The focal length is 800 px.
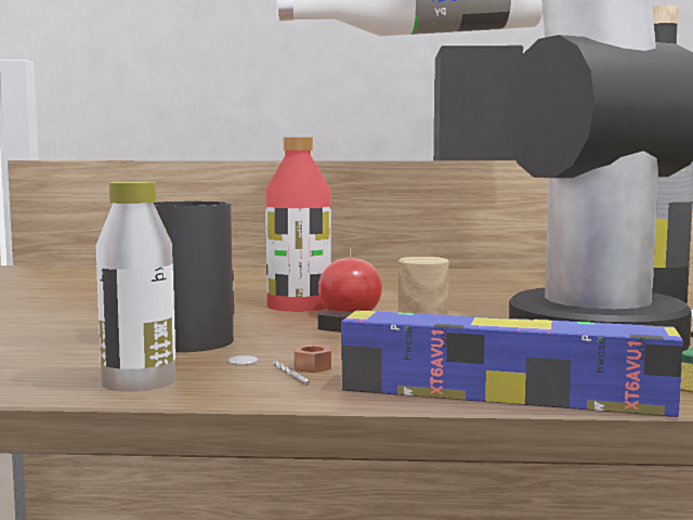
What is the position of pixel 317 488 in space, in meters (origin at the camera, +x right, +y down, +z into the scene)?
(-0.044, 0.352, 1.229)

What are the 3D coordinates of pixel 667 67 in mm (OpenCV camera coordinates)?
(240, -144, 595)

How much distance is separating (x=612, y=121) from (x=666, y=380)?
0.659 feet

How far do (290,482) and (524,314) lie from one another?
2.336 ft

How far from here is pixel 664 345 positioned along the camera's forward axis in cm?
46.0

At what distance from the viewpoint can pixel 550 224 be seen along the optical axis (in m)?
0.643

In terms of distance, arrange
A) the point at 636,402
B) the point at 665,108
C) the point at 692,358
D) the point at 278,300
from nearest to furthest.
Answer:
the point at 636,402, the point at 692,358, the point at 665,108, the point at 278,300

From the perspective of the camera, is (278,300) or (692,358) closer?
(692,358)

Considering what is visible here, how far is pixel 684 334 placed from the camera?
1.988 ft

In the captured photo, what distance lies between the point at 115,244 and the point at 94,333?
20.9cm

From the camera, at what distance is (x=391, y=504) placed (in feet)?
4.023

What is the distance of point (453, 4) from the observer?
0.888m

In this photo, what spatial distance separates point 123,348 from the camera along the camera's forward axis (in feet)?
1.675

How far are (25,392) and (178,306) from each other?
0.447 feet

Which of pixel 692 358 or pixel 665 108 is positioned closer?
pixel 692 358

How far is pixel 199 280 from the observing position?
2.015 ft

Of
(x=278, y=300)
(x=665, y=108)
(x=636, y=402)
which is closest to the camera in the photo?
(x=636, y=402)

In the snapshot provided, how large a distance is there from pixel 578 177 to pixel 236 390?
0.304 meters

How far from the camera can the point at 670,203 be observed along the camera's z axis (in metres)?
0.795

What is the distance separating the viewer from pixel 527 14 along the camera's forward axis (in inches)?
35.82

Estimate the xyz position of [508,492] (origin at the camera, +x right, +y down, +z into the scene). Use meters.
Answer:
(0.247, 0.355, 1.215)

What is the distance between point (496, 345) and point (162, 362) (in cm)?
21.6
